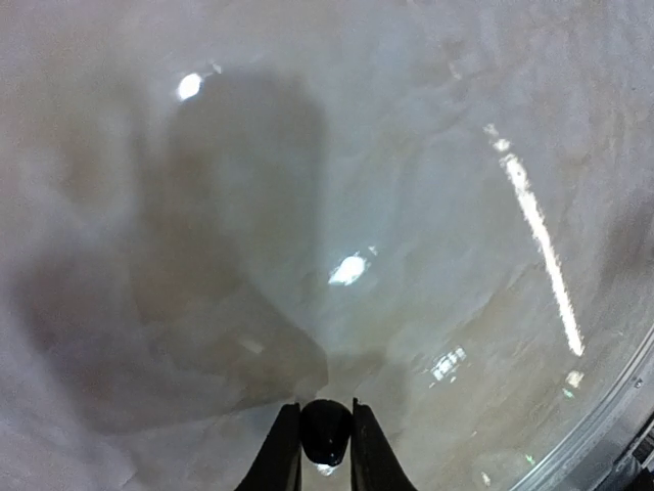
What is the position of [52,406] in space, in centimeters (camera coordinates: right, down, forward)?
(-8.9, 5.4, 8.1)

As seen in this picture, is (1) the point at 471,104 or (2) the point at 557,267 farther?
(2) the point at 557,267

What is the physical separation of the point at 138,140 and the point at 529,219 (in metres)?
0.12

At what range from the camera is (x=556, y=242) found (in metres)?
0.12

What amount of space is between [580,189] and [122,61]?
163 mm

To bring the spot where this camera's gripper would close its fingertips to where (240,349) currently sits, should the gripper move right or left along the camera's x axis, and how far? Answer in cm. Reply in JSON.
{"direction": "left", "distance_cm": 2.4}

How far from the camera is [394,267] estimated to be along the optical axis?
9.9 cm

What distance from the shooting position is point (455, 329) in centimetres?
11.6

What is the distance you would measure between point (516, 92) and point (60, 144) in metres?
0.13

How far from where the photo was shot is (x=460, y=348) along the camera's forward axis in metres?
0.12

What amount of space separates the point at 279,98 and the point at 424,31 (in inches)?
1.75

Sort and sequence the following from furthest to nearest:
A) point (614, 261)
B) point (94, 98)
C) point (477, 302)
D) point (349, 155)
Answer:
point (614, 261) → point (477, 302) → point (349, 155) → point (94, 98)

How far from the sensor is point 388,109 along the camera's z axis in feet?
0.28

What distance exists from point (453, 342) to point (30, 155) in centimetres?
14.3

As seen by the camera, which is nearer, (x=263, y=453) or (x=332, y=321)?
(x=263, y=453)

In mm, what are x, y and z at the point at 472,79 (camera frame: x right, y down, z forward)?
(43, -47, 88)

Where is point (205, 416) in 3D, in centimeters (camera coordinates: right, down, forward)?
(-3.8, 5.7, 9.8)

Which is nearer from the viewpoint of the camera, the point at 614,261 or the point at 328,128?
the point at 328,128

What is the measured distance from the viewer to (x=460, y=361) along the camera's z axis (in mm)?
123

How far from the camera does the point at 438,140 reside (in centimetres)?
9.1

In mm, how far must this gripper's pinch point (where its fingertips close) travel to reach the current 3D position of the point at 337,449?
11

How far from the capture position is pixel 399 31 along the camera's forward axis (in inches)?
3.07

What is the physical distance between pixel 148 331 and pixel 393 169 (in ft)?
0.26

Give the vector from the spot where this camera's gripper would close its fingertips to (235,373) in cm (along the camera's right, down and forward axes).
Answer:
(-2.6, -1.3, 0.3)

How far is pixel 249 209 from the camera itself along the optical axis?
0.08 metres

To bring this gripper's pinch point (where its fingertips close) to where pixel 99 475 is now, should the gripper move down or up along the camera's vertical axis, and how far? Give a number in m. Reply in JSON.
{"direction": "down", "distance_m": 0.038}

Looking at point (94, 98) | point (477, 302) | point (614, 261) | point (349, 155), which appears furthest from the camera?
point (614, 261)
